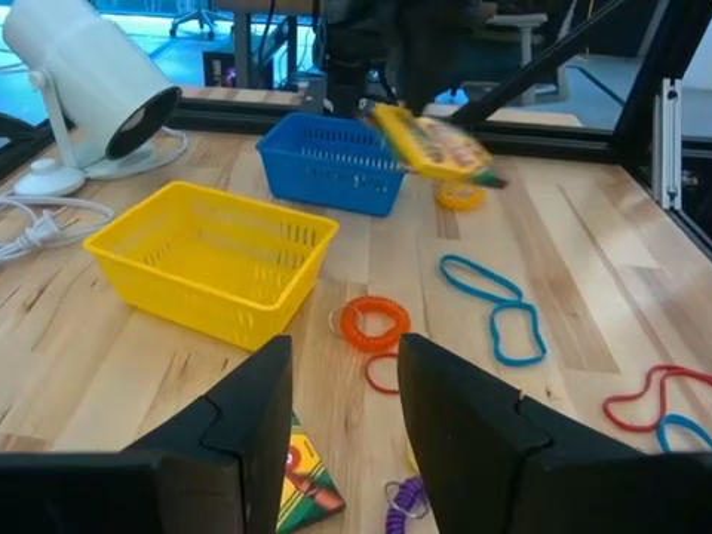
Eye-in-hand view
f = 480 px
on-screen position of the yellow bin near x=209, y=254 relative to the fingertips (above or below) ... above
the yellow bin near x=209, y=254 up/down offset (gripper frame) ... 2.9 in down
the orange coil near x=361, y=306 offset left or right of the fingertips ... 1.2 in right
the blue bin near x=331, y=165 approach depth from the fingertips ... 14.6 in
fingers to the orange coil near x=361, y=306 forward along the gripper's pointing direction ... 9.6 in
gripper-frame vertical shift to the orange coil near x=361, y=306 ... 3.8 in down
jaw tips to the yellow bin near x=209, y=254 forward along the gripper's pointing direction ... 11.9 in
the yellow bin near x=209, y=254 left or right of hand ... left
